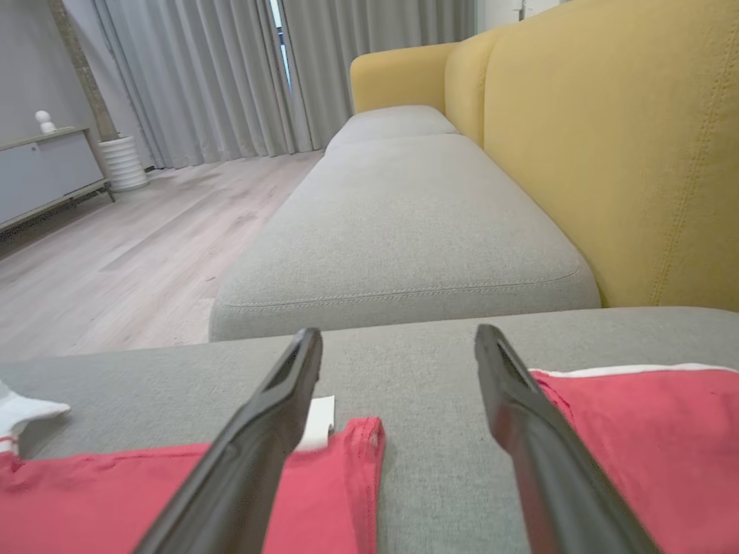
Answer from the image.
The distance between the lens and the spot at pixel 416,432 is 23.8 centimetres.
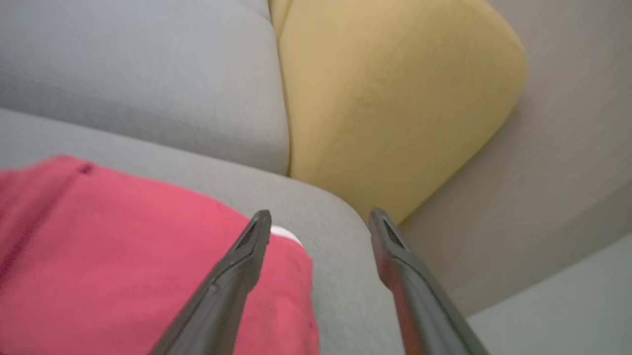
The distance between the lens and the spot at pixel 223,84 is 52.5 centimetres.
